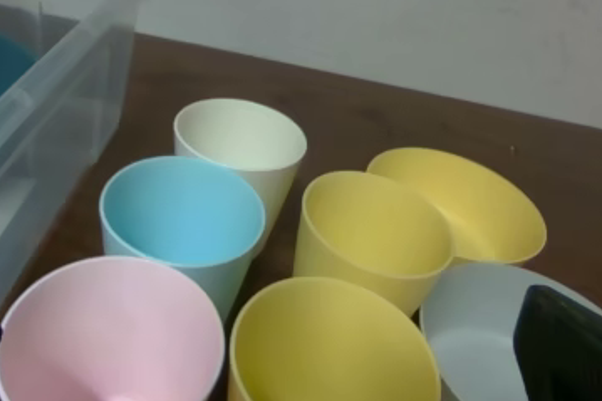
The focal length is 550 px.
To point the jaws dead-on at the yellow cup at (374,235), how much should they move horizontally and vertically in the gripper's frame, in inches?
2.8 to the right; 4.5 down
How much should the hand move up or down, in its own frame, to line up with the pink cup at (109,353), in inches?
4.6 down
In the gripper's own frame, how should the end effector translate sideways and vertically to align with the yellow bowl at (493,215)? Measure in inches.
6.9 to the right; 5.9 down
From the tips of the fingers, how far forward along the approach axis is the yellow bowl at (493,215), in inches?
10.3
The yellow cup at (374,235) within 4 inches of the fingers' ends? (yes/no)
No
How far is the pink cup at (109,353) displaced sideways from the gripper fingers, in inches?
2.4 to the left
